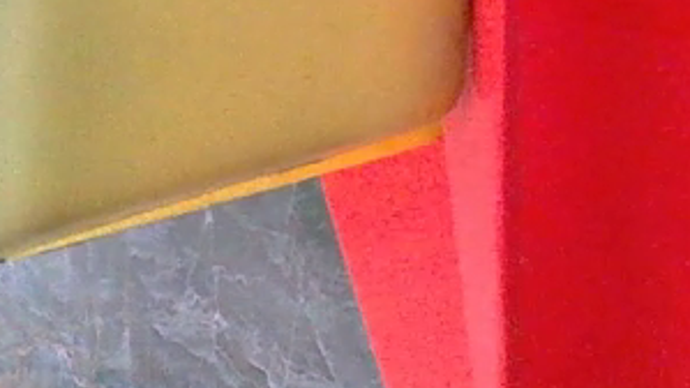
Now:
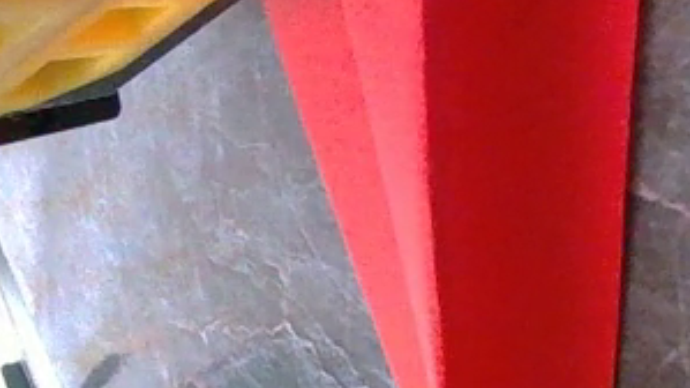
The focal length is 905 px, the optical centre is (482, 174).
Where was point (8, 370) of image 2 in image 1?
out of view
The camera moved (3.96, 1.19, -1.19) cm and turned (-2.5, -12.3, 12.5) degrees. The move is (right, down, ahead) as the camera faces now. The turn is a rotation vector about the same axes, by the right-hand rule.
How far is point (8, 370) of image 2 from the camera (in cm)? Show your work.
In image 1: out of view, so can't triangulate
Depth ≈ 45.2 cm
